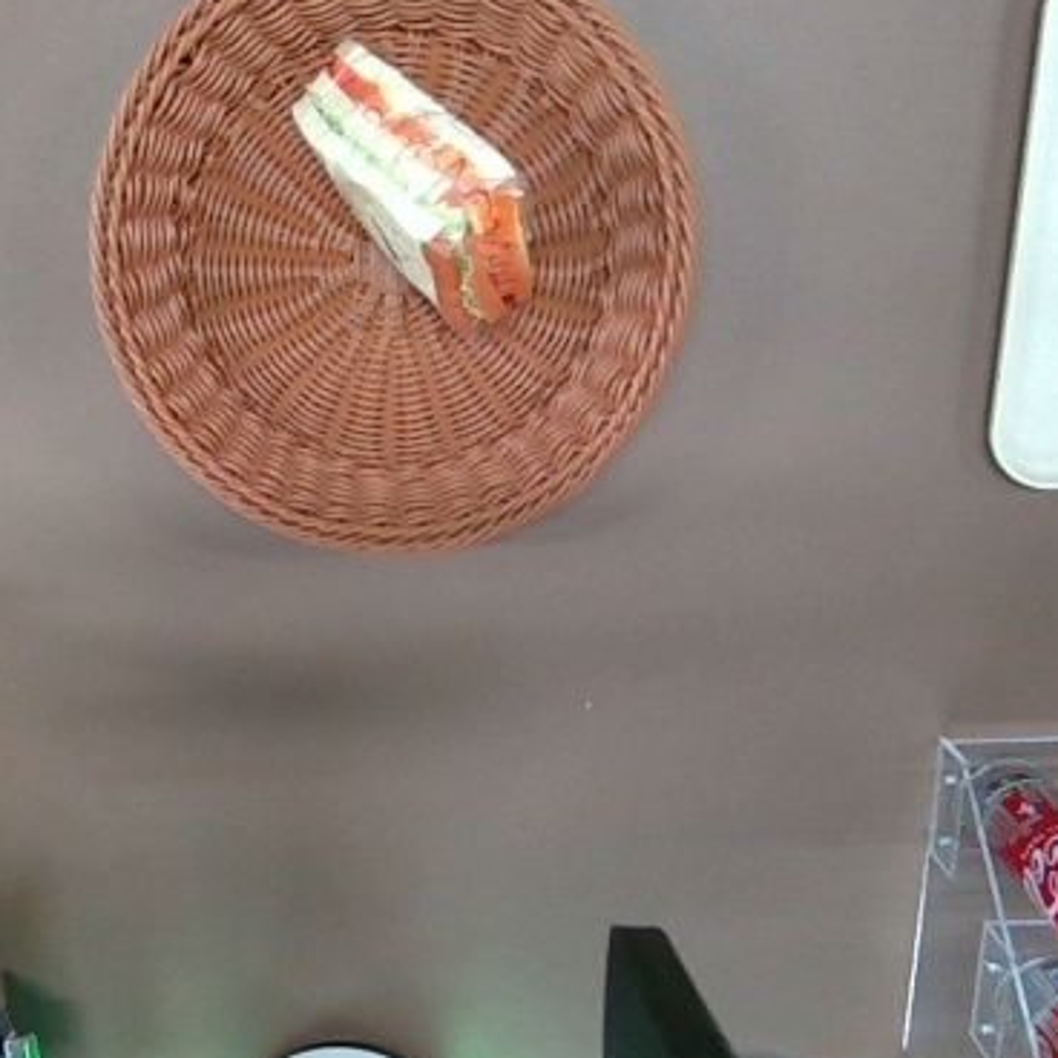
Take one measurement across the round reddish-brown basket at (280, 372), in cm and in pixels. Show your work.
Real span ≈ 29.1 cm
Edges: (90, 235), (697, 235)
Span in the image = 697 − 90 = 607 px
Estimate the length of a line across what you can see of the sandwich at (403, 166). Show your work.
Real span ≈ 14.7 cm
Edges: (315, 78), (528, 291)
Span in the image = √((528 − 315)² + (291 − 78)²) = 301 px
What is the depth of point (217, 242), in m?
0.58
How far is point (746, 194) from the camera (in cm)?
56.4
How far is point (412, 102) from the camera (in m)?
0.49
